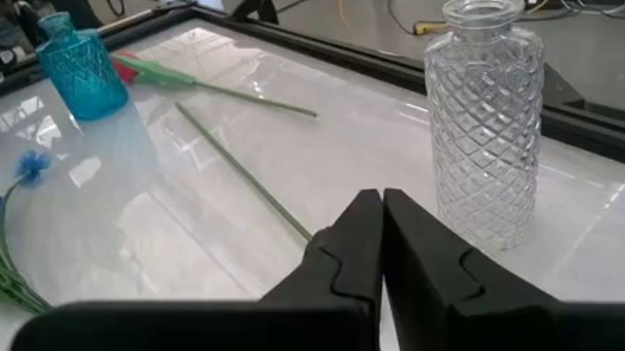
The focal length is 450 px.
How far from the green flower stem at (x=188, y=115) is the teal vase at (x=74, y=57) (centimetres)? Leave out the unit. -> 14.0
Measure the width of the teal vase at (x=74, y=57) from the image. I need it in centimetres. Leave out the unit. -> 6.2
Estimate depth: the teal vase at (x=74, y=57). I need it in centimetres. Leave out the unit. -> 46.6
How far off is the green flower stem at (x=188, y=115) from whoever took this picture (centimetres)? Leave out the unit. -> 45.5
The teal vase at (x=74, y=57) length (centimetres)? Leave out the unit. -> 11.4
